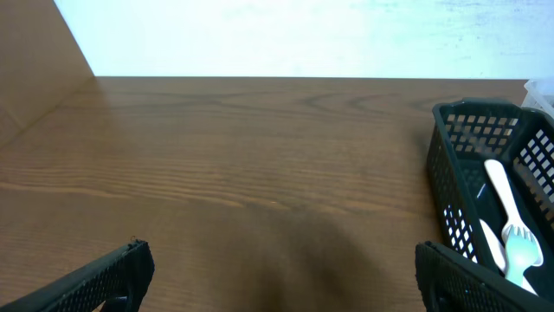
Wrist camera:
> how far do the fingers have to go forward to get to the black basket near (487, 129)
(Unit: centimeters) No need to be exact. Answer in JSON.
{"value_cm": 28}
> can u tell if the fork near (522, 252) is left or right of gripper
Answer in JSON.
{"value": "right"}
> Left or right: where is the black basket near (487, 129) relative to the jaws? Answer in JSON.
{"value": "right"}
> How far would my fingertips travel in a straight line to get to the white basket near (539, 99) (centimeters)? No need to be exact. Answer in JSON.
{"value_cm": 43}
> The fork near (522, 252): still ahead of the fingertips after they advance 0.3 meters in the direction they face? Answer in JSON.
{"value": false}
